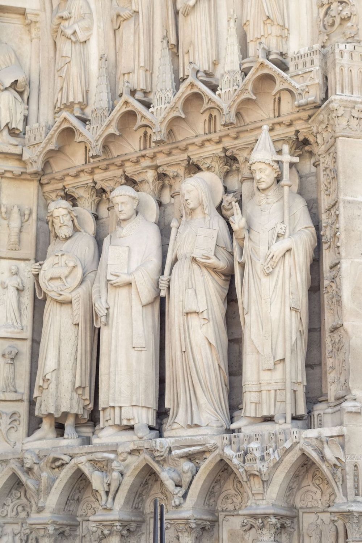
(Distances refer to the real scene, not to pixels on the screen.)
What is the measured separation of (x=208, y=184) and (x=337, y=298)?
2028mm

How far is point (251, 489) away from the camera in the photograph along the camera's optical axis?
9.16m

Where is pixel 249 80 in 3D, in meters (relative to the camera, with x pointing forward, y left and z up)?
(10.20, -0.67, 1.87)

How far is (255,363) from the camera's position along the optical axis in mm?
9547

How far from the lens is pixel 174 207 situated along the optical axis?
36.0 feet

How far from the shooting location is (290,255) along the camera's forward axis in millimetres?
9578

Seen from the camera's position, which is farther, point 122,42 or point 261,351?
point 122,42

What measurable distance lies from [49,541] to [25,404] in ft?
5.03

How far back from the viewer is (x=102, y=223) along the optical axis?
456 inches

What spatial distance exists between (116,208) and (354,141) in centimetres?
259

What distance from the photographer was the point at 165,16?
36.8 feet

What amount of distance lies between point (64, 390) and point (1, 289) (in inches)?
57.2

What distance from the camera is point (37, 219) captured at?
11.7 m

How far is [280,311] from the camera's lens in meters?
9.49

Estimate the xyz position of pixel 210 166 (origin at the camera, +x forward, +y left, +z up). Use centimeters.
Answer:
(1069, -30, 107)

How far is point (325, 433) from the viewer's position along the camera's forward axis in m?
8.91

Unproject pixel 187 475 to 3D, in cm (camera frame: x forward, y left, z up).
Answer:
(954, -6, -186)

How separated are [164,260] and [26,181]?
201 cm

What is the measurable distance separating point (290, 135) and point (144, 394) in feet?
9.53
